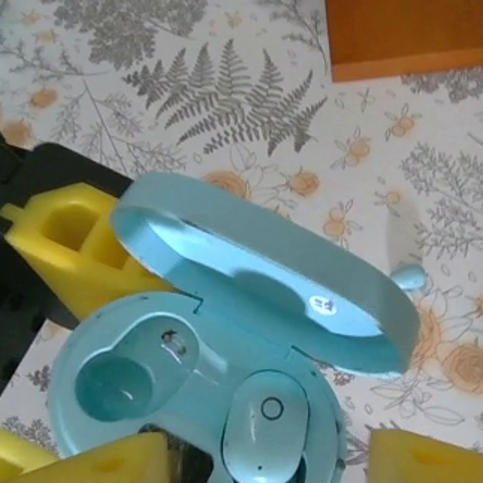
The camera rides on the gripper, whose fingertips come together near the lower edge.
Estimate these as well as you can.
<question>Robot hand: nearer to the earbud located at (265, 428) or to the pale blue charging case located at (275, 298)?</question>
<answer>The earbud.</answer>
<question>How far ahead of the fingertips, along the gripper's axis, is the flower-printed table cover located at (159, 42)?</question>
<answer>It's 41.7 cm.</answer>
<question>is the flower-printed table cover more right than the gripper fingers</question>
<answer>no</answer>
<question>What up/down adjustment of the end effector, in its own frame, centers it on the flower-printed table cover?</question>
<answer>It's 1.6 cm up.</answer>
